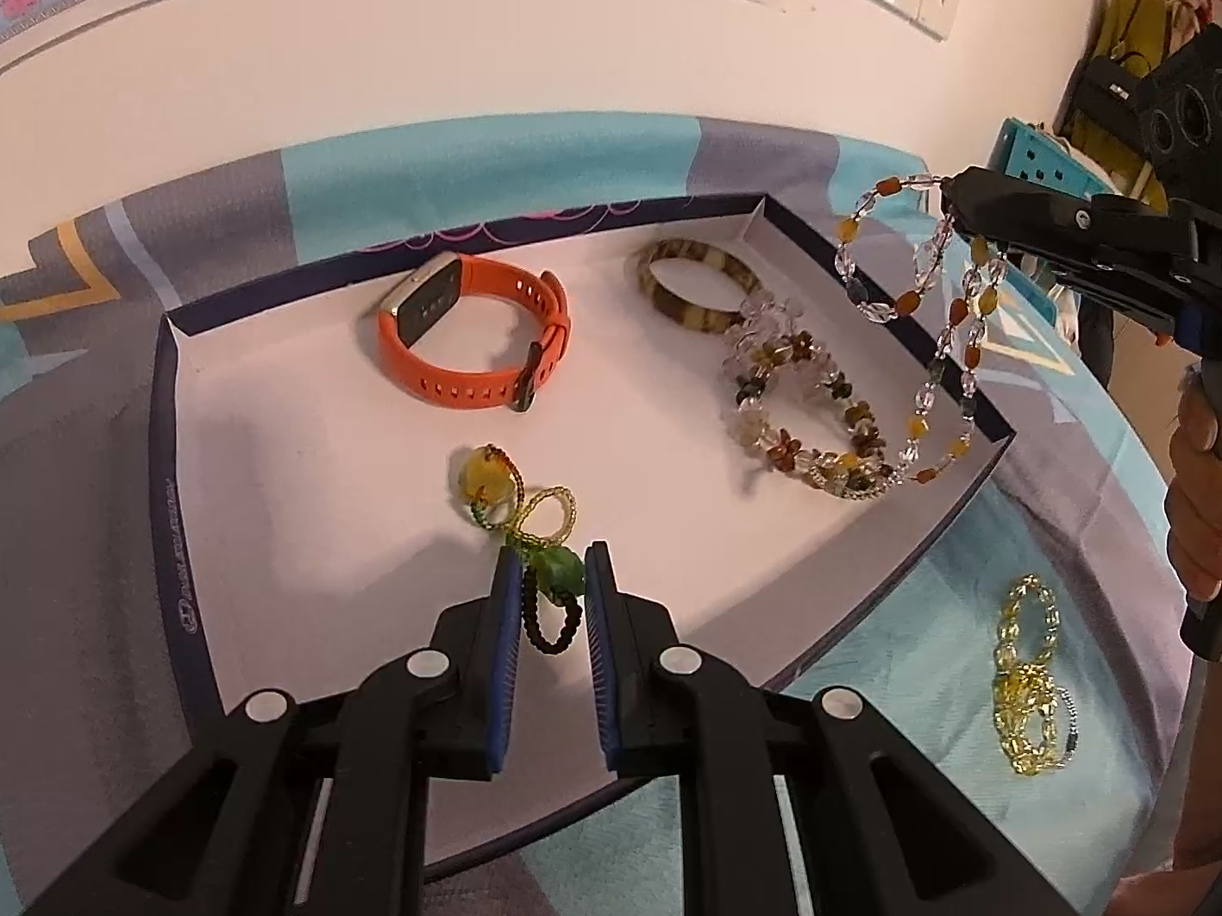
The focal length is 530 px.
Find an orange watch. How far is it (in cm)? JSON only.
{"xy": [426, 292], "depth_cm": 18.2}
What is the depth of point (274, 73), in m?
0.182
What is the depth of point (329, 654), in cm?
12.0
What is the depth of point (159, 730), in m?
0.096
